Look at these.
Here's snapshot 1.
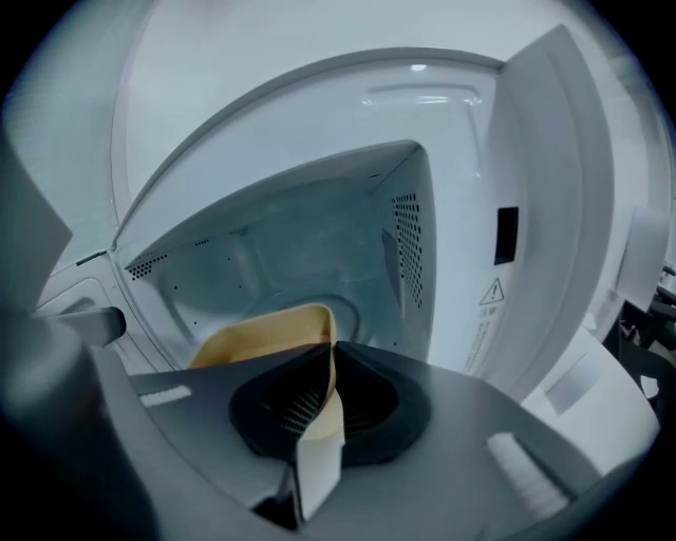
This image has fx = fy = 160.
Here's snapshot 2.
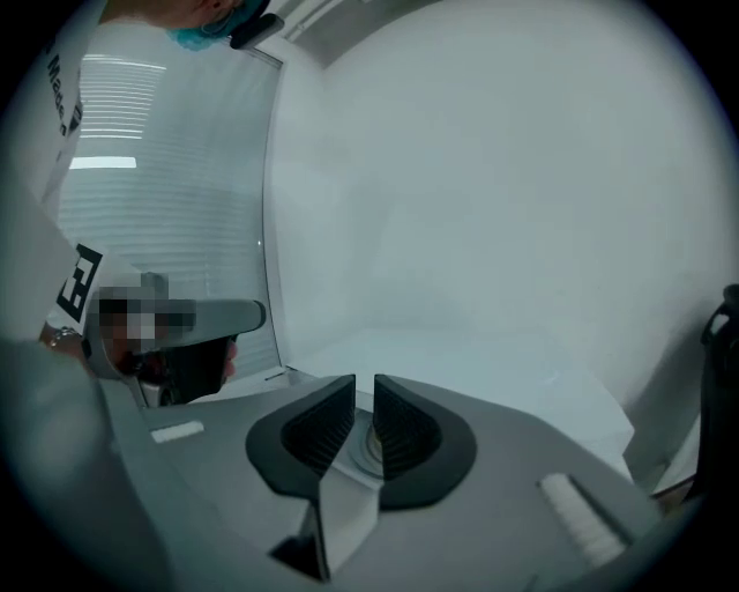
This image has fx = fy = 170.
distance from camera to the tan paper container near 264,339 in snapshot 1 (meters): 0.146
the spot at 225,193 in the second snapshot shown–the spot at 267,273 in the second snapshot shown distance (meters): 0.281
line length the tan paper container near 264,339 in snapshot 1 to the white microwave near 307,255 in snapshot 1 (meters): 0.218
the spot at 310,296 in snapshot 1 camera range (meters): 0.323
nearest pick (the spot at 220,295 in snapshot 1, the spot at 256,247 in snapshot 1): spot at 220,295 in snapshot 1
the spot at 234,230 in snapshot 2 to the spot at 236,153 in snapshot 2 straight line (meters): 0.281
